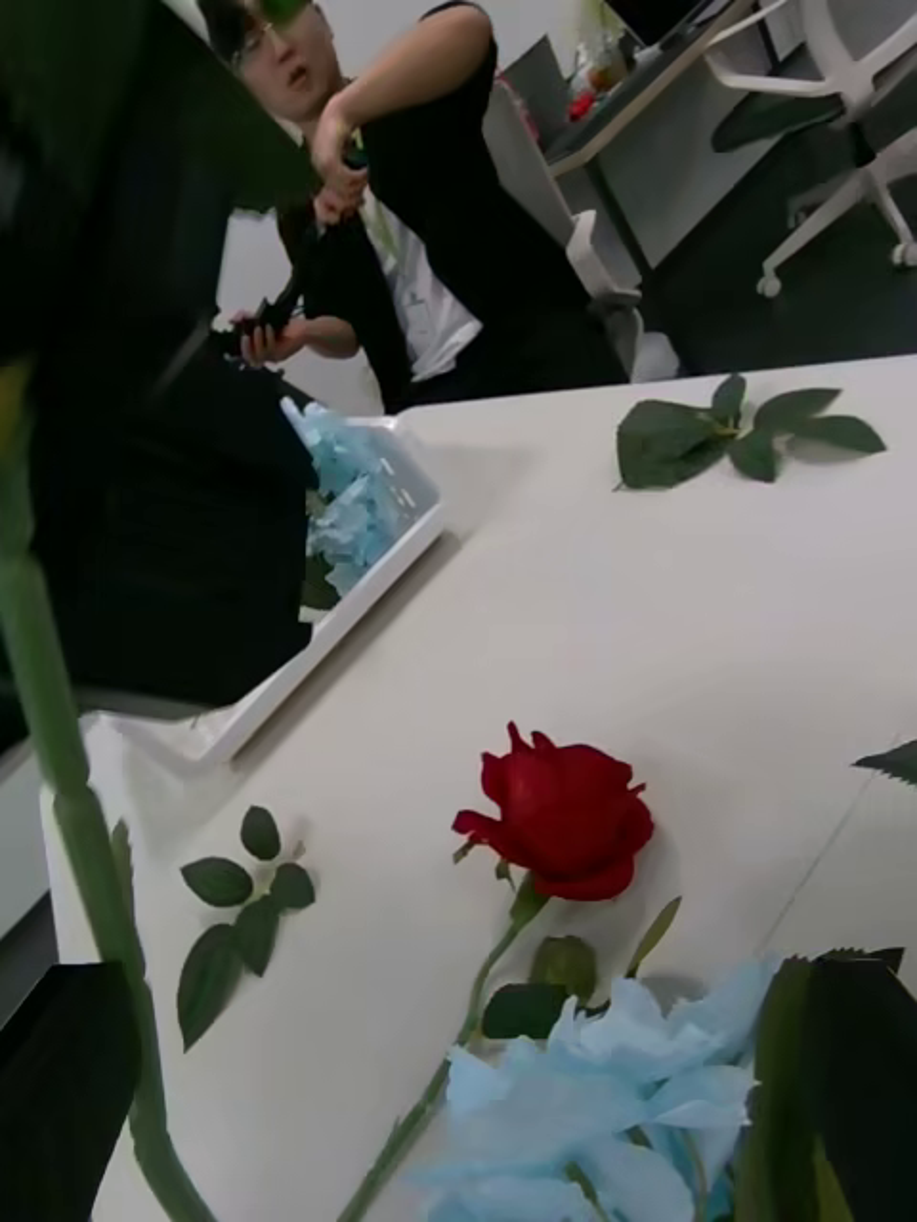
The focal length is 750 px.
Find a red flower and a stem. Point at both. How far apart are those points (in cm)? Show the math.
Red flower: pixel (572, 821), depth ~ 34.4 cm
Stem: pixel (425, 1110), depth ~ 33.9 cm
Gap in the image plane ~ 14.7 cm
Depth gap = 34.4 - 33.9 = 0.5 cm
Total distance = sqrt(gap in the image plane**2 + depth gap**2) = sqrt(14.7**2 + 0.5**2) = 14.7 cm
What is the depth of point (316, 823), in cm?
53.7
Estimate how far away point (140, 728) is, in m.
0.614
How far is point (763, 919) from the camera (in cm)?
30.7
